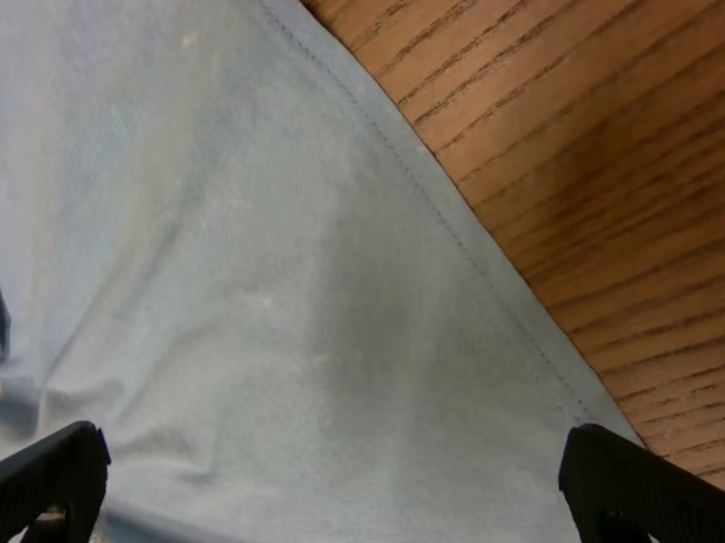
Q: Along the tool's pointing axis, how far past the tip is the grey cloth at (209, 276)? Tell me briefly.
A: 4.1in.
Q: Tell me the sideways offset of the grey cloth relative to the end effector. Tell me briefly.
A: Estimate: 2.0in to the left.
